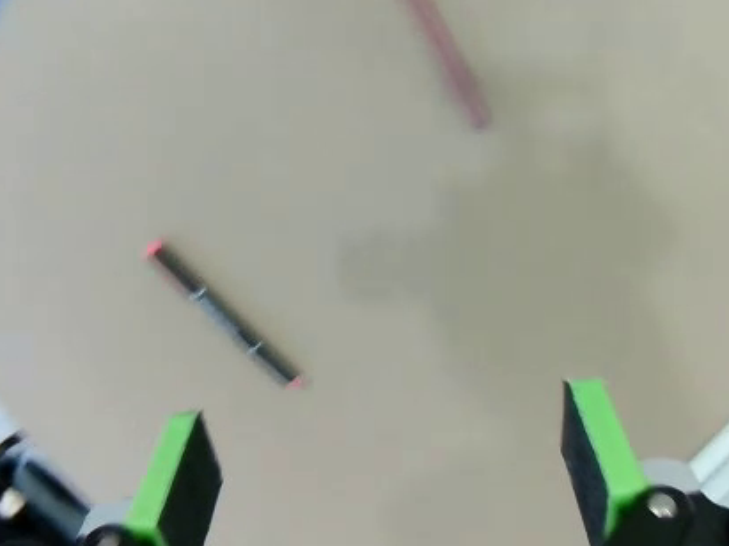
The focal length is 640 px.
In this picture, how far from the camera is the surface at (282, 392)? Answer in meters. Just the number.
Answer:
0.434
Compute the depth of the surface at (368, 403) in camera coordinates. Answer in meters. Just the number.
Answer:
0.420
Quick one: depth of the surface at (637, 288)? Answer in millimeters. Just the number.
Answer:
361
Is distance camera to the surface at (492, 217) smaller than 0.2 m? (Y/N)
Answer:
N
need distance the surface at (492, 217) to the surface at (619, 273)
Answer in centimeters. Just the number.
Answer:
8.4
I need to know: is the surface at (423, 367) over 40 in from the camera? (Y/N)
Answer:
N
